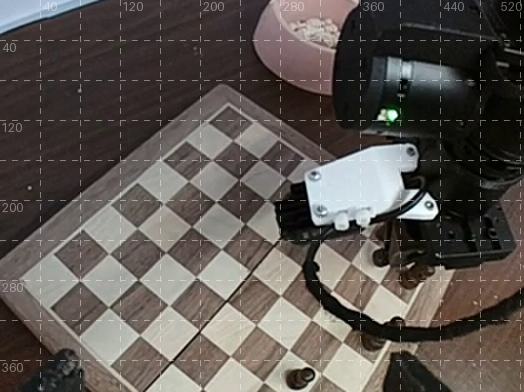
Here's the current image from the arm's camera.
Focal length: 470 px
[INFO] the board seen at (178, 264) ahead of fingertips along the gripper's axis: 21 centimetres
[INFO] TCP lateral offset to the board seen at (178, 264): 4 centimetres to the left
